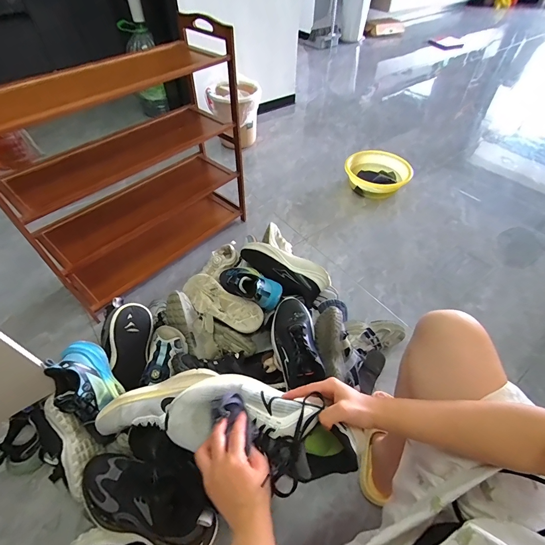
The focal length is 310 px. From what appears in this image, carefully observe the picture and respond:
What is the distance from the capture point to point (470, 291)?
103.6 cm

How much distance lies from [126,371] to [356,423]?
57.1 centimetres

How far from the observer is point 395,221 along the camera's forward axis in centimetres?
130.8

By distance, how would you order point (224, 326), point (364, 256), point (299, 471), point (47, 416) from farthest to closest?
point (364, 256)
point (224, 326)
point (47, 416)
point (299, 471)

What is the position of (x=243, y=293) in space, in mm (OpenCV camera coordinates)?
(-84, 60, 885)

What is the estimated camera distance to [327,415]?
16.69 inches

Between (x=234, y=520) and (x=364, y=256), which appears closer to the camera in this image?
(x=234, y=520)

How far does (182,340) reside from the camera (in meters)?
0.812

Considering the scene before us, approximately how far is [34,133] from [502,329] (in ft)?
7.591

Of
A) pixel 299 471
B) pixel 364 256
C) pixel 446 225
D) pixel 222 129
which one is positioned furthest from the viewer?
pixel 446 225

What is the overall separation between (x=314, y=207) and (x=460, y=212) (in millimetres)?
635

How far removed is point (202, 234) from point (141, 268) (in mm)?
257

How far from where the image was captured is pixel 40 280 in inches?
42.69

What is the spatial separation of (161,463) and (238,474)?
0.325 metres

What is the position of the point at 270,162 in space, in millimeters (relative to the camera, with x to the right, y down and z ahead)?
(-10, -585, 1649)

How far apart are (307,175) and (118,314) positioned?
120.6 cm

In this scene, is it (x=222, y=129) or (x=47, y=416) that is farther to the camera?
(x=222, y=129)

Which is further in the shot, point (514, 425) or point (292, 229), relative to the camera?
point (292, 229)

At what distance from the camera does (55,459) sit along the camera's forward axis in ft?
2.193

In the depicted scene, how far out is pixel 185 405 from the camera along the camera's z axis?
0.453 m

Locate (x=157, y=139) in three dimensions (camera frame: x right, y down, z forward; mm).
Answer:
(-383, -444, 1033)

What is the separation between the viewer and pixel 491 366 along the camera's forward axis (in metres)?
0.455

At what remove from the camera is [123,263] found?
1.030 meters
